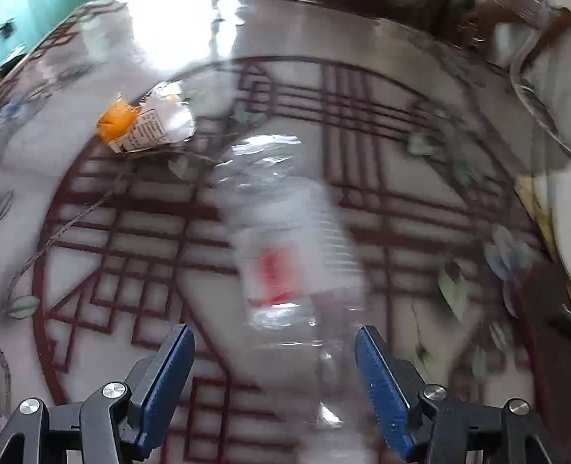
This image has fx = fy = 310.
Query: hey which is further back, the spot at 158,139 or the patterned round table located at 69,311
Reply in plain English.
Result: The spot at 158,139 is further away.
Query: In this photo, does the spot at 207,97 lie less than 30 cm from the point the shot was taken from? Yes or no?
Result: Yes
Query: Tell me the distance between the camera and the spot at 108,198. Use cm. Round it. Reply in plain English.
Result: Somewhere near 19 cm.
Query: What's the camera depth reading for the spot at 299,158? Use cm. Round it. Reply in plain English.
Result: Approximately 23 cm.
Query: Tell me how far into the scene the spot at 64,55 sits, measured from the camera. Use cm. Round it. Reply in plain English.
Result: About 28 cm from the camera.
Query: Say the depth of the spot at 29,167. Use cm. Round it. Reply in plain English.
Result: That's 19 cm.
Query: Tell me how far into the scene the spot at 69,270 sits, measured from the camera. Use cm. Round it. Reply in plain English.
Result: It's roughly 16 cm from the lens.
